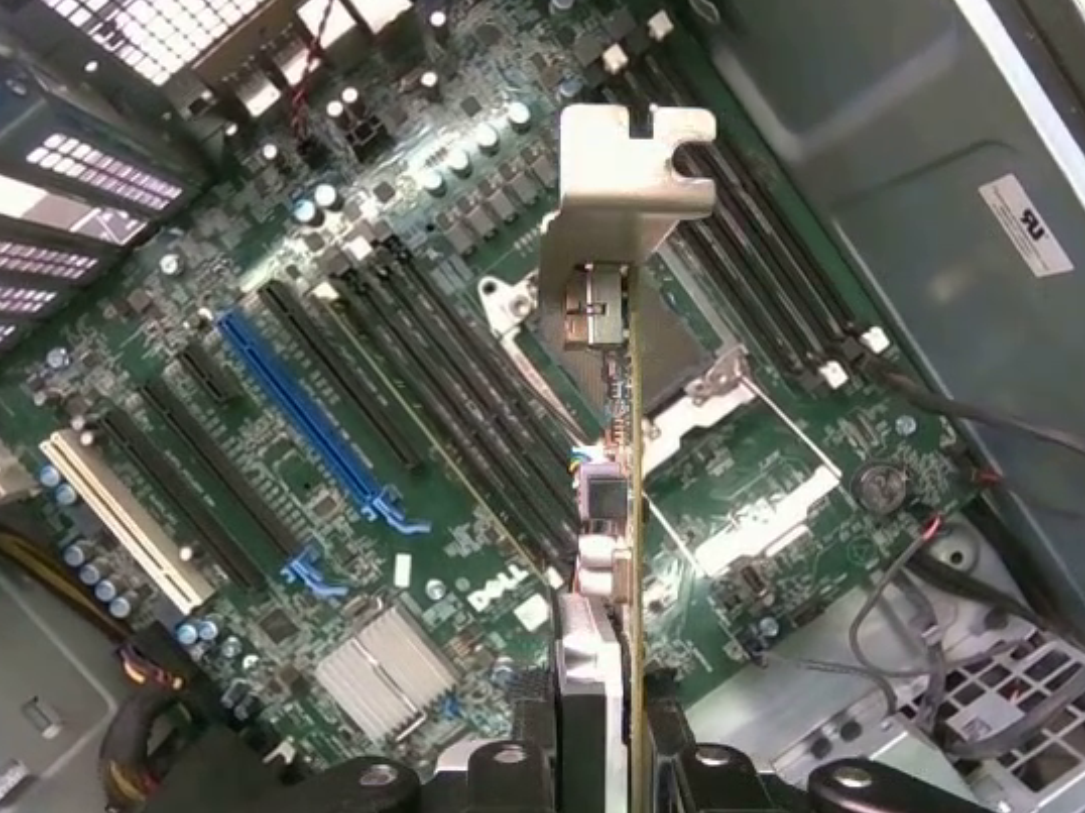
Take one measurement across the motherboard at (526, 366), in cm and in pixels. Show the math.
Physical span ≈ 30.7 cm
Edge pixels: (180, 643), (779, 165)
Apparent span = √((779 − 180)² + (643 − 165)²) = 766 px
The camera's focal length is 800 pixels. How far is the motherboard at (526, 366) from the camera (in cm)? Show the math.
Depth = focal length × physical span ÷ apparent span = 800 × 30.7 ÷ 766 = 32.1 cm
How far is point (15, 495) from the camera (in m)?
0.304
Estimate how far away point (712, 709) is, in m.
0.356
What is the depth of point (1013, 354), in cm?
25.8
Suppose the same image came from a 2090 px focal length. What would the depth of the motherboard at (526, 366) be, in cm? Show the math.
Depth = focal length × physical span ÷ apparent span = 2090 × 30.7 ÷ 766 = 83.8 cm
